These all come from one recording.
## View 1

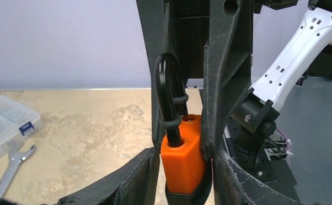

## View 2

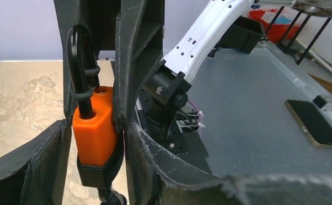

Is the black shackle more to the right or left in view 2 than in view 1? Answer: Left
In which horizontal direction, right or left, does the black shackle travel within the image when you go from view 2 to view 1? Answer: Right
